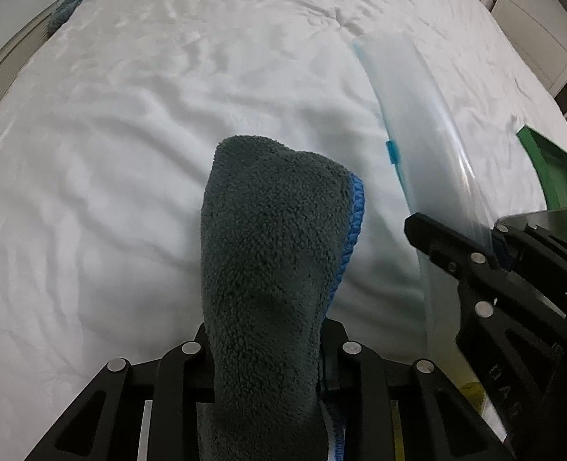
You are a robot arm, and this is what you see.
I need to know which of the spot at pixel column 122, row 86 and the spot at pixel column 253, row 309 is farther from the camera.
A) the spot at pixel column 253, row 309
B) the spot at pixel column 122, row 86
B
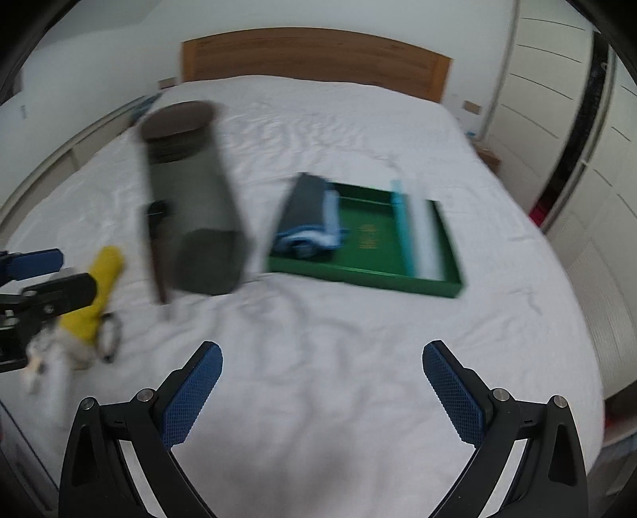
I need to know which of the spot at pixel column 495, row 136 and the spot at pixel column 378, row 218 is farther from the camera.
A) the spot at pixel column 378, row 218
B) the spot at pixel column 495, row 136
B
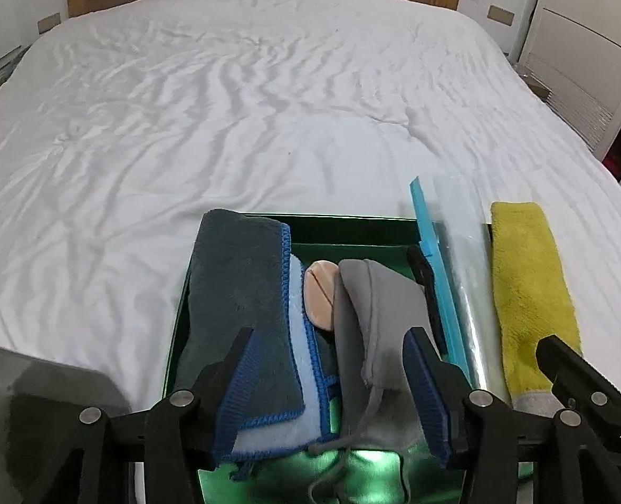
I need to know which of the spot at pixel column 252, row 446 and the spot at pixel column 480, row 292 is farther from the camera.
A) the spot at pixel column 252, row 446
B) the spot at pixel column 480, row 292
B
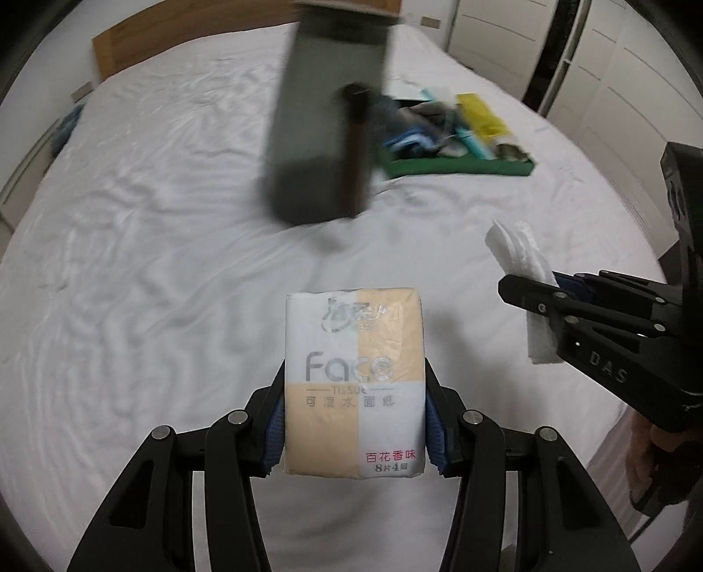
I need to know which of the spot at pixel column 515, row 265 and the spot at pixel column 393, row 401 is farther from the camera.
A) the spot at pixel column 393, row 401
B) the spot at pixel column 515, row 265
B
